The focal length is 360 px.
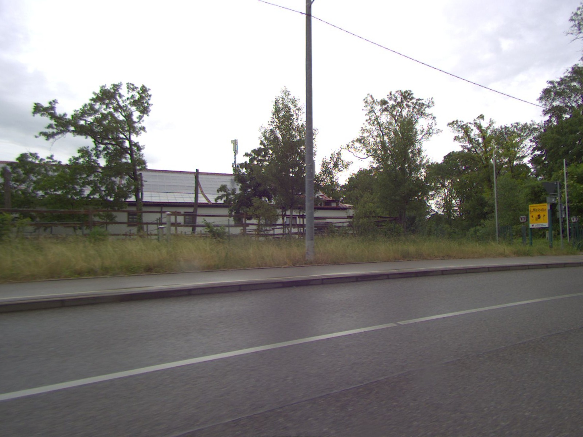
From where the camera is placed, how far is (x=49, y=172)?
37986mm

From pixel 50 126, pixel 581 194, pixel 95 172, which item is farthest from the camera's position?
pixel 95 172

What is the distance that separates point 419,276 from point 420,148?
1385 centimetres

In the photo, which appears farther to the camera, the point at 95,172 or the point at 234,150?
the point at 234,150

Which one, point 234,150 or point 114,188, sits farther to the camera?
point 234,150

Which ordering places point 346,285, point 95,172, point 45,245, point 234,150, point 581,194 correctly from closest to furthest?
point 346,285
point 45,245
point 581,194
point 95,172
point 234,150

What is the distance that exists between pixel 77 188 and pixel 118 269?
108ft

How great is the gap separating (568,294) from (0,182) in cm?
4356

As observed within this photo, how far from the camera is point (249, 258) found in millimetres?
11140

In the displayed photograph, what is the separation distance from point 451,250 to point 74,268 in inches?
541

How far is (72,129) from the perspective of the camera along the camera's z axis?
119 feet

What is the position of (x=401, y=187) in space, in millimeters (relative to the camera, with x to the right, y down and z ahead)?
(6061, -1646, 19667)

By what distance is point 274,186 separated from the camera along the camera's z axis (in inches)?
758

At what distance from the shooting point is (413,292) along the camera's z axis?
7.26 metres

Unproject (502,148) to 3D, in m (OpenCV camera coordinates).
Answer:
(33.71, -10.72, 57.06)

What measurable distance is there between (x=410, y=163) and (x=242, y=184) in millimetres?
16489

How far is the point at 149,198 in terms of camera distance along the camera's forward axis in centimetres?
4540

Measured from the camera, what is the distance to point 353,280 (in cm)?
834

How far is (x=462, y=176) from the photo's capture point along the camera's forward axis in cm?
7452

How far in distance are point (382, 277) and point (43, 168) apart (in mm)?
41219

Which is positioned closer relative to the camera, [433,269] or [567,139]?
[433,269]

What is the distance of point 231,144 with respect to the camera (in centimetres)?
6649

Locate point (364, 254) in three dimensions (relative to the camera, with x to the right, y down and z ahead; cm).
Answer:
(270, 127, 1313)
